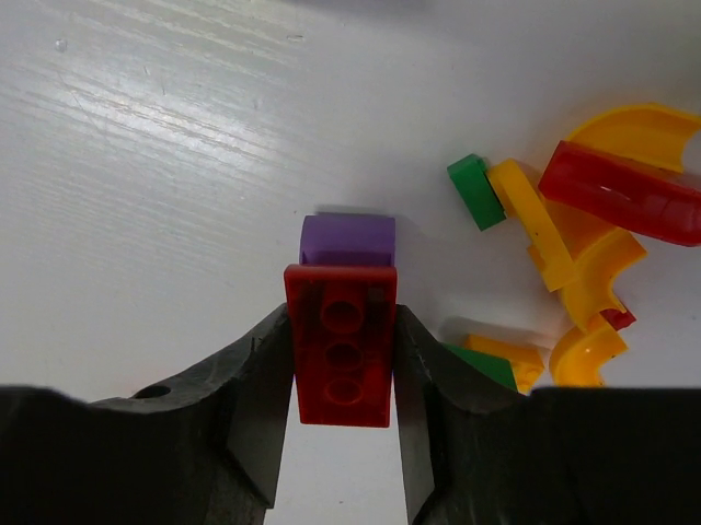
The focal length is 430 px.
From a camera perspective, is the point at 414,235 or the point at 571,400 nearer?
the point at 571,400

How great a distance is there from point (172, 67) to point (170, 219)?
54 mm

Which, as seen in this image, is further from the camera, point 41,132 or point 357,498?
point 357,498

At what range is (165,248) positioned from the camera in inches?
6.59

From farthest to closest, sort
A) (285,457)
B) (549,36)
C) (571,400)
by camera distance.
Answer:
(285,457)
(549,36)
(571,400)

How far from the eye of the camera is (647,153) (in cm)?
12.7

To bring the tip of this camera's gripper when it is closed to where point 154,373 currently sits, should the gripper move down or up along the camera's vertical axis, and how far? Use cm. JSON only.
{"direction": "down", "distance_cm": 3.6}

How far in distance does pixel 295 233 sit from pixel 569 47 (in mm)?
105

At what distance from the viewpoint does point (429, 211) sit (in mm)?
151

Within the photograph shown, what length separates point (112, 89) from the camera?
0.137m

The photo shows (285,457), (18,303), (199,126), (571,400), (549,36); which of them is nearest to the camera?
(571,400)

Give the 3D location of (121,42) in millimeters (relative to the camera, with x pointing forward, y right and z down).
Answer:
(129, -72, -66)

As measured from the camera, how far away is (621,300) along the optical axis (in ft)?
0.542

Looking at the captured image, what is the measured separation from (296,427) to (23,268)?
0.142 m

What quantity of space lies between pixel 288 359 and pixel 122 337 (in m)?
0.110

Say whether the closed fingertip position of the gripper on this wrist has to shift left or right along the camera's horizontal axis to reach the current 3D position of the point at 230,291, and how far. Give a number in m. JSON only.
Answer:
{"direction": "left", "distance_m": 0.047}

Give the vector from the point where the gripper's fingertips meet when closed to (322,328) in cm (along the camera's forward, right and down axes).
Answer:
(-1.8, -0.6, 0.2)

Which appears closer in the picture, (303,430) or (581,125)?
(581,125)

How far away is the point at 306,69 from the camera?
0.130 m

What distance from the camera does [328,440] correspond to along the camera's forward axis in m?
0.223

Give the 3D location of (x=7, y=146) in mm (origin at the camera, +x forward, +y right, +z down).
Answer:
(149, -124, -40)

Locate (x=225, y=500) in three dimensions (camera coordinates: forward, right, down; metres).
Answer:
(0.073, -0.023, 0.041)

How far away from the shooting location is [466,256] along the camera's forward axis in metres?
0.160

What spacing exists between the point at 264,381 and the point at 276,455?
0.028 m

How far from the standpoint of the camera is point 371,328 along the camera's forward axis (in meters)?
0.132

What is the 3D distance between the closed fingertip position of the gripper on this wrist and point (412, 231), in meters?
0.038

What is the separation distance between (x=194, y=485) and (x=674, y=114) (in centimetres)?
14.9
